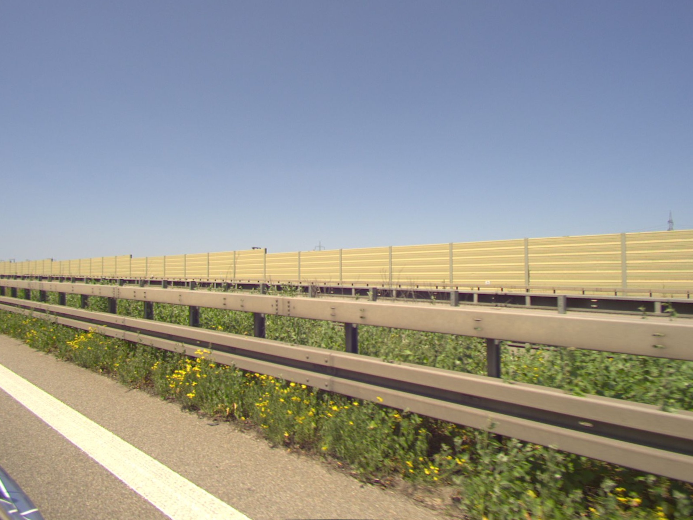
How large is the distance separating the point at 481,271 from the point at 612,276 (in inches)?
286

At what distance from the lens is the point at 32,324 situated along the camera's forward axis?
973 centimetres

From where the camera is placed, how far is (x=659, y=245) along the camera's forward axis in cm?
2239

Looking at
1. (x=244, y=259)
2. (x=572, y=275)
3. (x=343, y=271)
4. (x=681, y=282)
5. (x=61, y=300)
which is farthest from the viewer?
(x=244, y=259)

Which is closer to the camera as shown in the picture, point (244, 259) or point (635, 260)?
point (635, 260)

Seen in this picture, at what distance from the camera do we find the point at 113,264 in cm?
6517

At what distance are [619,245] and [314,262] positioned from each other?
22.8 meters

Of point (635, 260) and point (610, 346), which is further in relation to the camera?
point (635, 260)

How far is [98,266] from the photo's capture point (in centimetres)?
6867

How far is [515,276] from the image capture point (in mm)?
26946

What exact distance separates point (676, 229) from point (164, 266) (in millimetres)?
51943

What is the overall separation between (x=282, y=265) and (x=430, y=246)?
15716mm

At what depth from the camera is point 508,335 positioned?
2.82 metres

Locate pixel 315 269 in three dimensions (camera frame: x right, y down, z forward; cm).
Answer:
(-279, 78, 3800)

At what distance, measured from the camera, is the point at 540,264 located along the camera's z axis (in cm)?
2606

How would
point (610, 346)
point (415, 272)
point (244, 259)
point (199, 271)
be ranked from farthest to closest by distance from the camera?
point (199, 271)
point (244, 259)
point (415, 272)
point (610, 346)

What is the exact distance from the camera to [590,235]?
24.4 meters

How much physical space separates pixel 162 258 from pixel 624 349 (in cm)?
5894

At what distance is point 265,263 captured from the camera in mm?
42432

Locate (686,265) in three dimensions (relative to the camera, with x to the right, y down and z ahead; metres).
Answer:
(16.74, 0.26, 21.68)

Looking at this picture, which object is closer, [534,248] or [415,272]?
[534,248]

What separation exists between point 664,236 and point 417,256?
14.3m

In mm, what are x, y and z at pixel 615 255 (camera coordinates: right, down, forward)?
(14485, -246, 23604)
